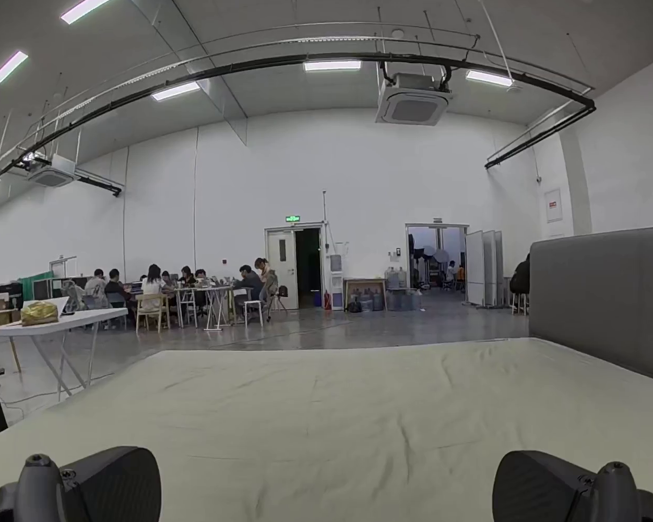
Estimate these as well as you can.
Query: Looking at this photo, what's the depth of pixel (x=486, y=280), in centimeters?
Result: roughly 637.7 centimeters
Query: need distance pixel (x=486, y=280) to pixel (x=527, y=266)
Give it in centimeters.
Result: roughly 142.7 centimeters
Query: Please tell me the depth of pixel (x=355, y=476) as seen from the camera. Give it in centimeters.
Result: roughly 40.9 centimeters
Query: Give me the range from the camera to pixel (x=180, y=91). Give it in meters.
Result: roughly 5.646 meters
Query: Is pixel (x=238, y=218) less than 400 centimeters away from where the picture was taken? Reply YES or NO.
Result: NO
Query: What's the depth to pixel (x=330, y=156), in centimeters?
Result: roughly 767.1 centimeters
